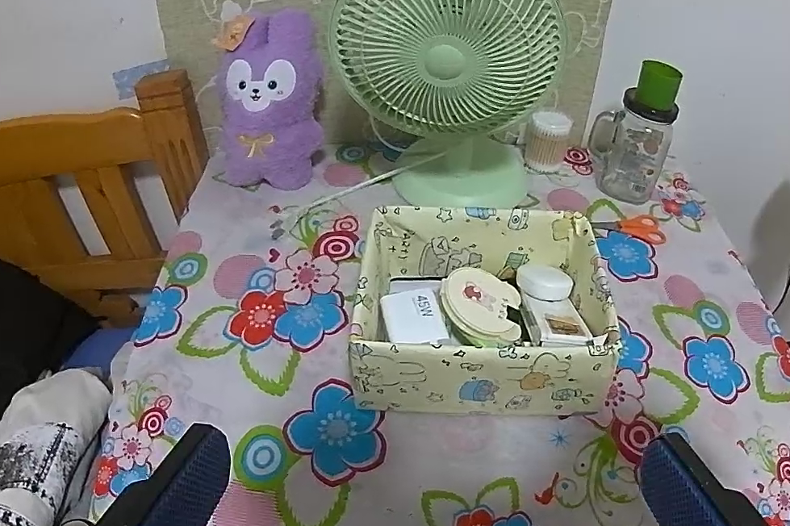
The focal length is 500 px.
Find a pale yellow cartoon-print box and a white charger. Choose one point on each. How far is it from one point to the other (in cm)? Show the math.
Pale yellow cartoon-print box: pixel (481, 379), depth ~ 35.6 cm
White charger: pixel (413, 316), depth ~ 39.4 cm
Gap across the image ~ 6.7 cm
Depth gap = 39.4 - 35.6 = 3.8 cm
Total distance = sqrt(gap across the image**2 + depth gap**2) = sqrt(6.7**2 + 3.8**2) = 7.7 cm
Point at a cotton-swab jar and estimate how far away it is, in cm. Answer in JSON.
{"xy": [549, 141], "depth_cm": 62.2}
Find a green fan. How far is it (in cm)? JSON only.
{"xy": [446, 63], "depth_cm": 39.8}
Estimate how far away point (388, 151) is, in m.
0.68
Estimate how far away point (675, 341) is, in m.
0.47
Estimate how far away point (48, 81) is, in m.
0.53
